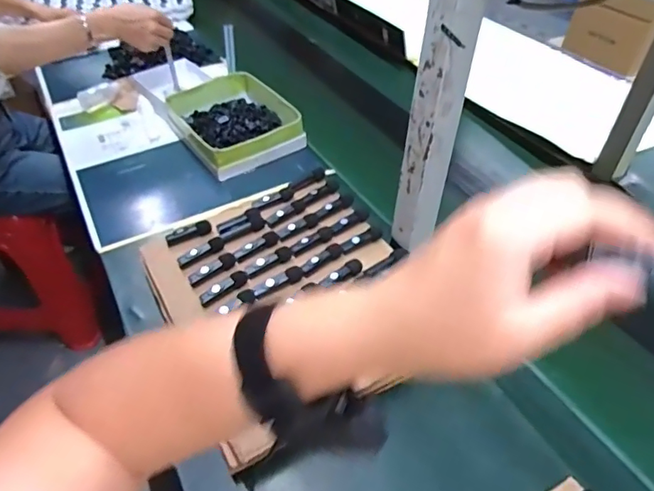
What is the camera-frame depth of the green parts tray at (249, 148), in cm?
94.0
